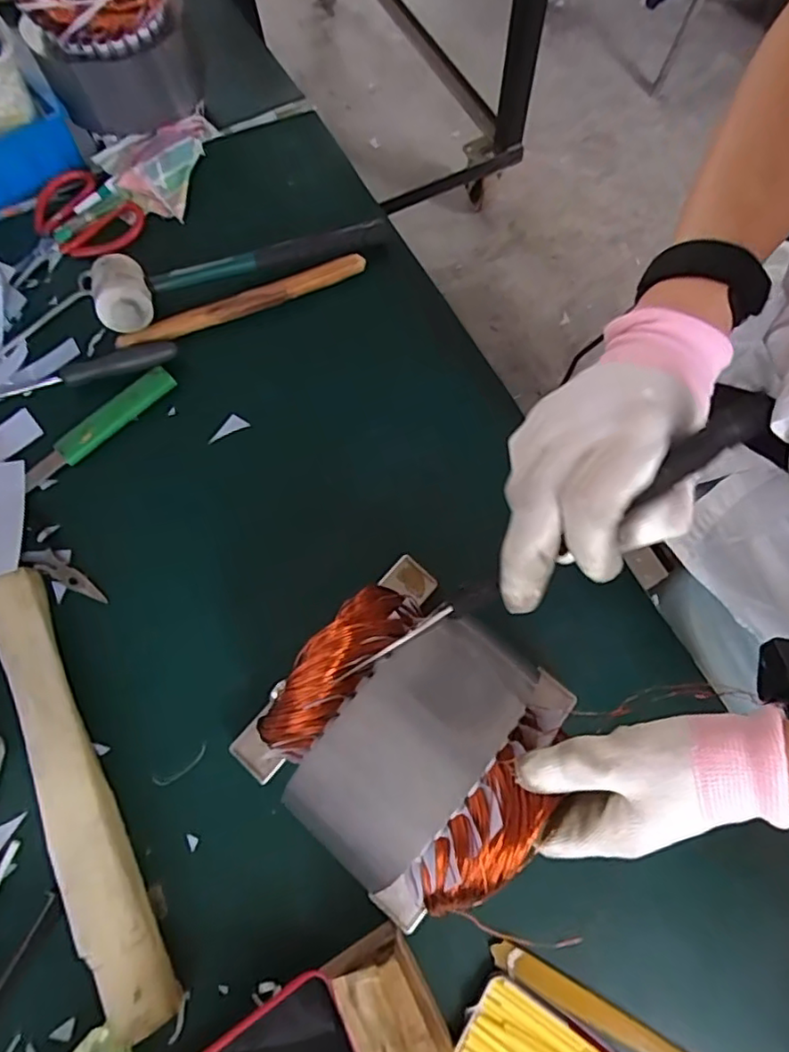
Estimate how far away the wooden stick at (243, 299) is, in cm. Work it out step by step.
Endpoints: (117, 347), (365, 263)
True size ≈ 25.6 cm
Apparent size = √((365 − 117)² + (347 − 263)²) = 262 px
Focal length ≈ 600 px
Depth = focal length × true size / apparent size = 600 × 25.6 / 262 = 58.6 cm
